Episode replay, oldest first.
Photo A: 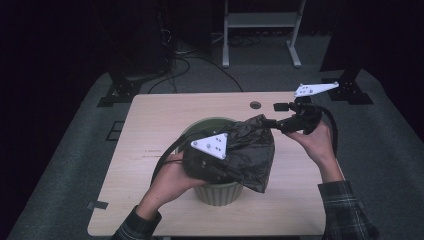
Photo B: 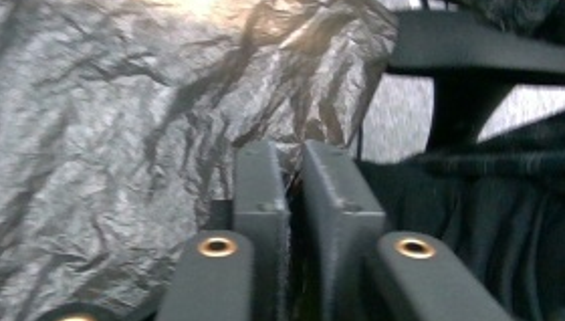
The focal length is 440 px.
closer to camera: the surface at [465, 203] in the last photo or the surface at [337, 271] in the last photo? the surface at [337, 271] in the last photo
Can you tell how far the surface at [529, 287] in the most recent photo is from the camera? 38.1 cm
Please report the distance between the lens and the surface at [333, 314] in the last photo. 8.4 cm
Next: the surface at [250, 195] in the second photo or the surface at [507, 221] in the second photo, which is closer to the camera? the surface at [250, 195] in the second photo
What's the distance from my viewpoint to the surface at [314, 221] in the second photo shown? 9.4 cm
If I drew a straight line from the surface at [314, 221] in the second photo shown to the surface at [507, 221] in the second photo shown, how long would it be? 39.6 cm
